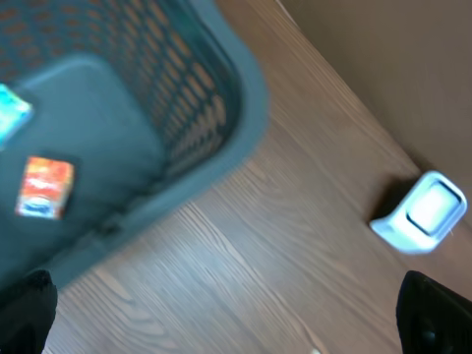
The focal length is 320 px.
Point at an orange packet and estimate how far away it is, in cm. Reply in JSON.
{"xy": [47, 178], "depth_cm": 40.9}
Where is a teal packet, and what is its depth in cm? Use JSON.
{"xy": [1, 108], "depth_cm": 40.3}
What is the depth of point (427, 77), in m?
0.50
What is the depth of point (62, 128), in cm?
44.9
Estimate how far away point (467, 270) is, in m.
0.61
